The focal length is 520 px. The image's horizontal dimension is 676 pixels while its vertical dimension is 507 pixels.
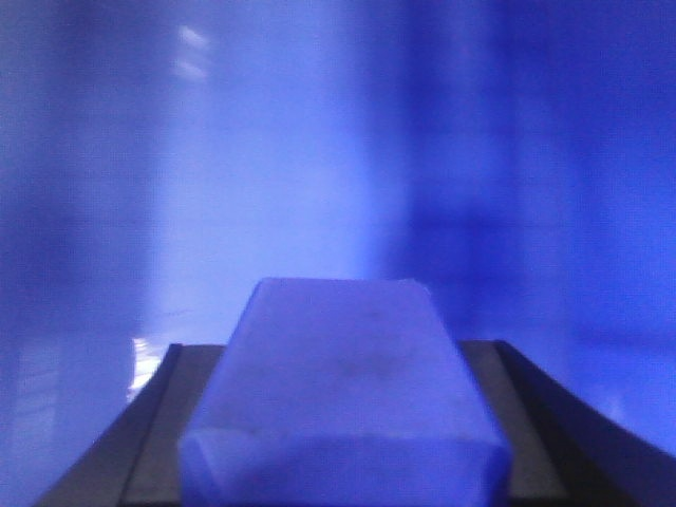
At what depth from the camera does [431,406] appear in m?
0.07

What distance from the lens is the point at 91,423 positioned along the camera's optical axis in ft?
0.84

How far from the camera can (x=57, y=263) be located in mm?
271

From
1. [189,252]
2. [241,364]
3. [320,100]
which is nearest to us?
[241,364]

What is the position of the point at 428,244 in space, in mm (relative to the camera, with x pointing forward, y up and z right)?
(292, -5, 51)

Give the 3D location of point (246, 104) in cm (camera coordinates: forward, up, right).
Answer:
(29.7, 7.5, -5.1)

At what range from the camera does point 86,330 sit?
10.47 inches

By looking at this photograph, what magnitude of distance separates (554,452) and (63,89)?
29.8cm

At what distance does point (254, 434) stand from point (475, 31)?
30.8cm

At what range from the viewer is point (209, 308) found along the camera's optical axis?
0.27 metres

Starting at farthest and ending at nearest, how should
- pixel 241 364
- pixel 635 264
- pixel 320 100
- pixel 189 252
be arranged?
pixel 320 100, pixel 189 252, pixel 635 264, pixel 241 364

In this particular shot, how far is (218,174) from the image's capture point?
28.8 cm

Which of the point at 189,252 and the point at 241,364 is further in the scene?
the point at 189,252

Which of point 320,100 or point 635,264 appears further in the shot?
point 320,100

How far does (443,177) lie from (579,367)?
0.12 m

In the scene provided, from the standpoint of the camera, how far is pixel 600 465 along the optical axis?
0.07 metres

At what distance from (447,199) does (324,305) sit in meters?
0.22

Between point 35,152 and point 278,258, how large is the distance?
0.14 m

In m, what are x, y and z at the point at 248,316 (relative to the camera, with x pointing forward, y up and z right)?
(0.093, -0.014, -0.016)

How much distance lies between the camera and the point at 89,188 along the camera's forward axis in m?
0.28

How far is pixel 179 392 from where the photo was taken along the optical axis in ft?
0.30

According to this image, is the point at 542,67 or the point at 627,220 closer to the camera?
the point at 627,220

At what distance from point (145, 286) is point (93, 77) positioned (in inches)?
4.75
